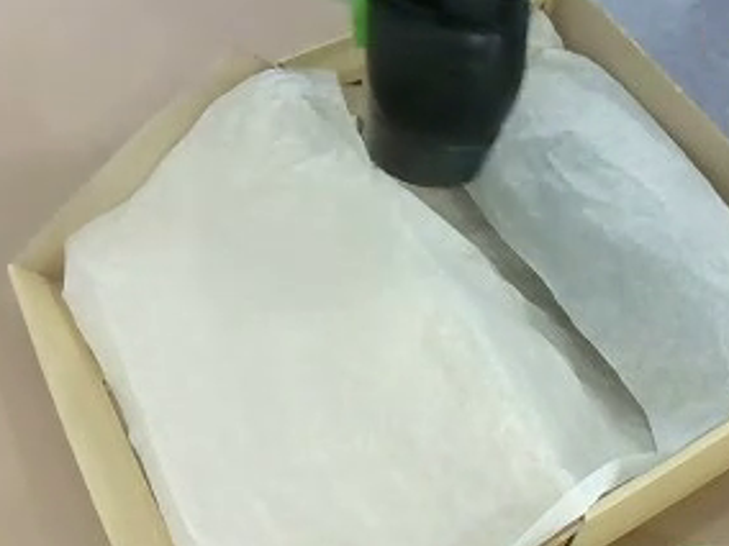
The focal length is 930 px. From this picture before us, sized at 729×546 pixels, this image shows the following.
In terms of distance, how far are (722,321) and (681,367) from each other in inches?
1.36

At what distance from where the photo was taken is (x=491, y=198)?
0.56 metres

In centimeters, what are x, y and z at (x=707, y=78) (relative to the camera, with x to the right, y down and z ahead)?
(79.0, -45.6, 203.1)

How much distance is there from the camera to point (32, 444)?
0.56 metres

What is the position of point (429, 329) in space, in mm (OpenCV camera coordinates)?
(32, 28, 459)

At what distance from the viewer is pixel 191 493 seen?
52.0 cm

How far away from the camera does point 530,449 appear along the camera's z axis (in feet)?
1.38

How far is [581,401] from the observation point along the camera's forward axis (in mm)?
437

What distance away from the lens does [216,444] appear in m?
0.52

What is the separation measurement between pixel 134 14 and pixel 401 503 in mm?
522

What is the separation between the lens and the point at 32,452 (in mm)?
556

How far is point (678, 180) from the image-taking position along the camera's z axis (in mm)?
530

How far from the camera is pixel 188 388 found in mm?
531

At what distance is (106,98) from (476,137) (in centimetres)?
41.6

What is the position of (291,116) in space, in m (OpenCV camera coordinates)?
(-0.043, -0.090, 0.531)

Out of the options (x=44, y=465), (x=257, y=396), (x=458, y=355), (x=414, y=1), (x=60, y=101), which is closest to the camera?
(x=414, y=1)

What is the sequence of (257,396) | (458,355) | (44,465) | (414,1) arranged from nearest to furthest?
(414,1), (458,355), (257,396), (44,465)

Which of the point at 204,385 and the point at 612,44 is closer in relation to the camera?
the point at 204,385

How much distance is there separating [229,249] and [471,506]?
7.98 inches

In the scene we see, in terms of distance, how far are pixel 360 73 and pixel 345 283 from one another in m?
0.17

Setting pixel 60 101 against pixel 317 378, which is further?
pixel 60 101

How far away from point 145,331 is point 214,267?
0.199ft

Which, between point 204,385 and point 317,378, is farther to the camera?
point 204,385
